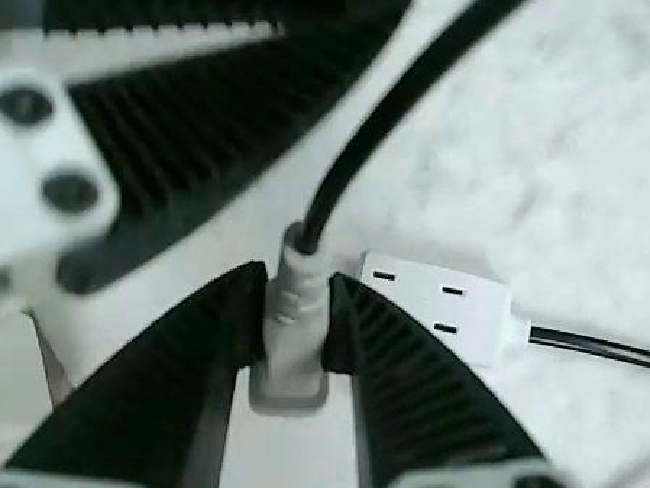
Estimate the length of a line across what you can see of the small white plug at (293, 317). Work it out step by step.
Actual size: about 1.2 cm
Edges: (265, 317), (327, 319)
Apparent size = sqrt((327 - 265)^2 + (319 - 317)^2) = 62 px
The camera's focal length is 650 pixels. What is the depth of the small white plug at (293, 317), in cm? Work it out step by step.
Distance = focal length * actual size / apparent size = 650 * 1.2 / 62 = 12.6 cm
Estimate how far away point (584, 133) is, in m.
0.237
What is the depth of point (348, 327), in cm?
12.0
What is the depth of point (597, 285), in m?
0.219
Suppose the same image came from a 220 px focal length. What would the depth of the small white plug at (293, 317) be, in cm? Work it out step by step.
Distance = focal length * actual size / apparent size = 220 * 1.2 / 62 = 4.3 cm
